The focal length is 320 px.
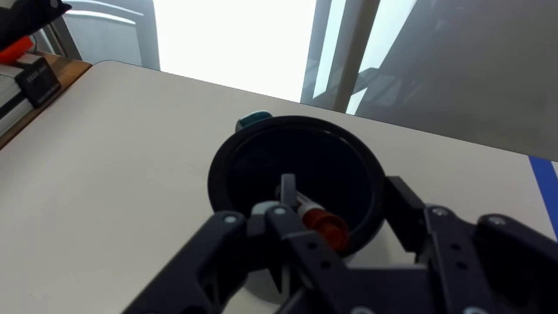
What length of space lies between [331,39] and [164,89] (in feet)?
2.593

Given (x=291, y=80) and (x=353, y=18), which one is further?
(x=291, y=80)

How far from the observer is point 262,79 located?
1.214 metres

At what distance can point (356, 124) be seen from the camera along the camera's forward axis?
347 millimetres

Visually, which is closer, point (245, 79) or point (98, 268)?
point (98, 268)

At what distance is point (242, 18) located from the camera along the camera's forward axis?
3.439ft

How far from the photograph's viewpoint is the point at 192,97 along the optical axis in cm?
35.1

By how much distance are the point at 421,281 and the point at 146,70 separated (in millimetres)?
371

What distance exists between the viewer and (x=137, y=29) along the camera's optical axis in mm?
1176

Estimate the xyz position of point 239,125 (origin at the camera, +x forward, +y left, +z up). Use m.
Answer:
(0.231, 0.030, 0.023)

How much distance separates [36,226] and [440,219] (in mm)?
277

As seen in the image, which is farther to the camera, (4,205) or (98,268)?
(4,205)

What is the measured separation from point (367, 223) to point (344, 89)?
1041 millimetres

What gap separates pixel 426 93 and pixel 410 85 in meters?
0.063

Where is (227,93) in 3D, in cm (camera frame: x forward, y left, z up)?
(36.0, 6.0, 7.3)

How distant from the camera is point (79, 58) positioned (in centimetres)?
134.7

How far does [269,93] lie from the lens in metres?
1.252

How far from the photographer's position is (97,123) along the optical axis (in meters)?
0.316

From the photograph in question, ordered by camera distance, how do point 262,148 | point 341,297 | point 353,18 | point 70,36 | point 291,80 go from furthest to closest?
point 70,36 → point 291,80 → point 353,18 → point 262,148 → point 341,297

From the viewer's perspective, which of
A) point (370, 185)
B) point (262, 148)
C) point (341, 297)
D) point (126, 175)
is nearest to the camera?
point (341, 297)

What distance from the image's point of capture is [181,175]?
0.285 m

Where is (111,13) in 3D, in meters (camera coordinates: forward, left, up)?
(1.149, 0.609, 0.519)

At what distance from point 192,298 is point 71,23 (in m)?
1.481
